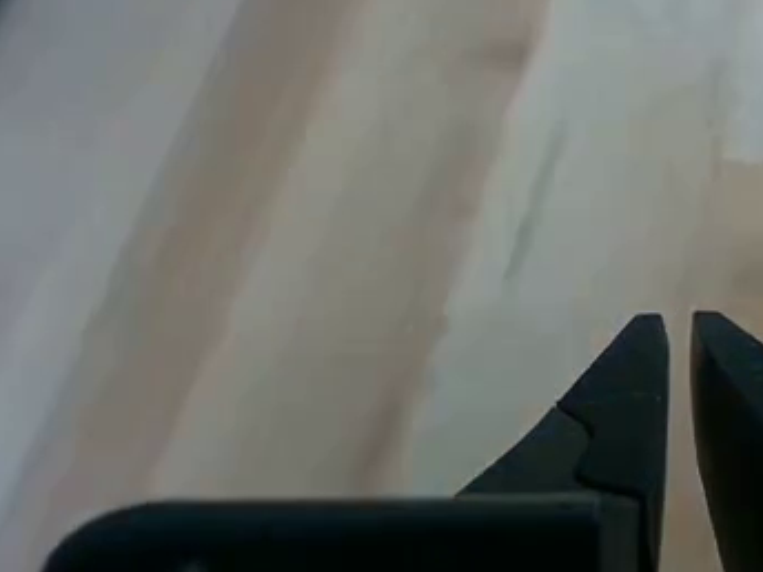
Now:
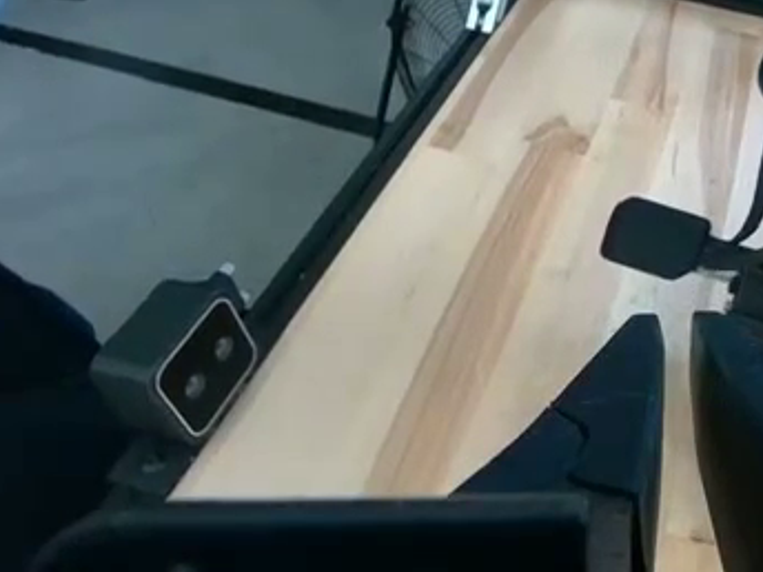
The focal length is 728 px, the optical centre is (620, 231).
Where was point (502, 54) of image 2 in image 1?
out of view
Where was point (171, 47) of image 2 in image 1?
out of view
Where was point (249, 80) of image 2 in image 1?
out of view
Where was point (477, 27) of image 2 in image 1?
out of view
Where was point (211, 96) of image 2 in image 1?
out of view
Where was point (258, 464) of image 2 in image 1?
[16, 119]
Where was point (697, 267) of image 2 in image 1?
out of view
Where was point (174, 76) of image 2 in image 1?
out of view
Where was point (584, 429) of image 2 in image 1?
on the gripper
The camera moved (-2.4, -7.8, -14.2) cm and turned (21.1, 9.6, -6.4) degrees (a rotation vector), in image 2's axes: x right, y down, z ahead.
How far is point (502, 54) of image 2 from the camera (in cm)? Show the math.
Match in image 1: out of view, so can't triangulate
Depth ≈ 50.0 cm
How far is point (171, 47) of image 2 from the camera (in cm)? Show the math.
Match in image 1: out of view, so can't triangulate
Depth ≈ 183.9 cm
